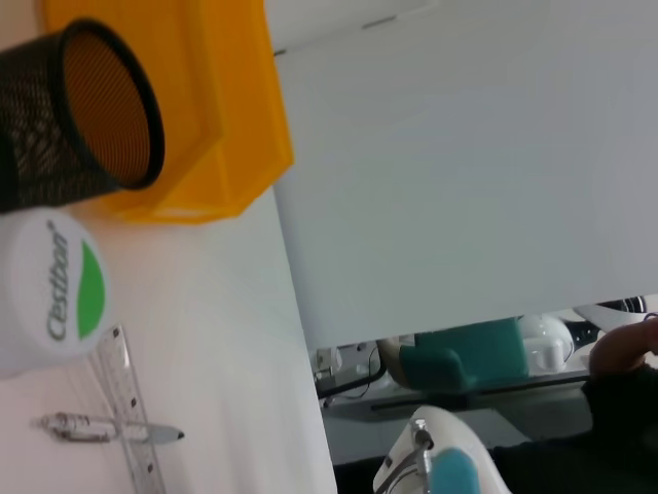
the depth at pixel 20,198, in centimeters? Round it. 30
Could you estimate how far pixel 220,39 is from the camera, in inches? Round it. 20
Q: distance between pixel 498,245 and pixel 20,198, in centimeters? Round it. 61
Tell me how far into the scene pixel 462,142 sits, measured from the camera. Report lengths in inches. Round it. 31
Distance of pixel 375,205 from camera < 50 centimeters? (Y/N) N
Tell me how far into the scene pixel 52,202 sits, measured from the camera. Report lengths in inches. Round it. 12
